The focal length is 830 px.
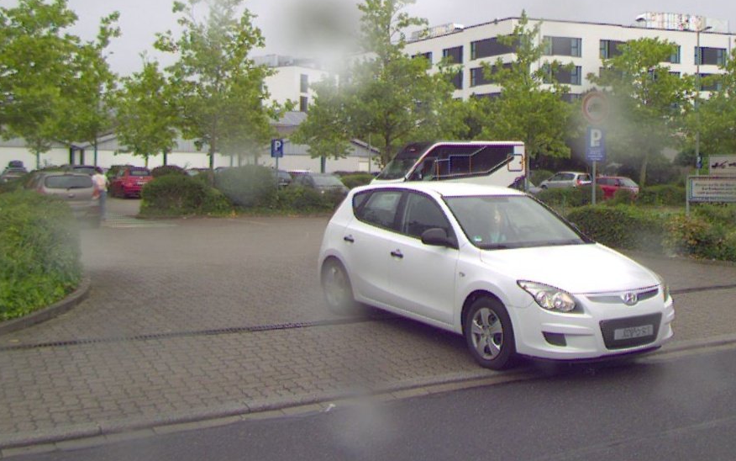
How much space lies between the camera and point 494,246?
23.7 feet

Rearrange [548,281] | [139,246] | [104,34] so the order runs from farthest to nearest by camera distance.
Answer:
[104,34]
[139,246]
[548,281]

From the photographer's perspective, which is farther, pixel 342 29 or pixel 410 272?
pixel 342 29

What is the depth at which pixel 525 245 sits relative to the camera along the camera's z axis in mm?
7230

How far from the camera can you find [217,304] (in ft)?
29.6

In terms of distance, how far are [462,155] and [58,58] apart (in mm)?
14096

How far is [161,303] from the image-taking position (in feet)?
29.6

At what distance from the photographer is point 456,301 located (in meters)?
7.55

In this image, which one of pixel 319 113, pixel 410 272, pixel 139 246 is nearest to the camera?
pixel 410 272

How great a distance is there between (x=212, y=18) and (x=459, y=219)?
21.5 meters

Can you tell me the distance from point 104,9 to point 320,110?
56.3 feet

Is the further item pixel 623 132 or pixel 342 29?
pixel 623 132

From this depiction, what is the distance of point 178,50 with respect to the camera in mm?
27568

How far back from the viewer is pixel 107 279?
403 inches

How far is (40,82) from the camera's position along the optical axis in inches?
917

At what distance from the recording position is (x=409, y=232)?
809 centimetres

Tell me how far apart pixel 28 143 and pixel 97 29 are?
26253mm

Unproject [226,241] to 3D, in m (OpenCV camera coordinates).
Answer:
(-2.57, 0.18, 15.31)

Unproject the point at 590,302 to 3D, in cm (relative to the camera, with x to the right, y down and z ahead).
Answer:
(179, 55, 664)

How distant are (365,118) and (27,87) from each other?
44.1ft

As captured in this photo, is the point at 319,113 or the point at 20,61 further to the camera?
the point at 319,113

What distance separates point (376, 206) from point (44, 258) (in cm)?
362

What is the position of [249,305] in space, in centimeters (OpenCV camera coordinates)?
(-131, 79, 931)
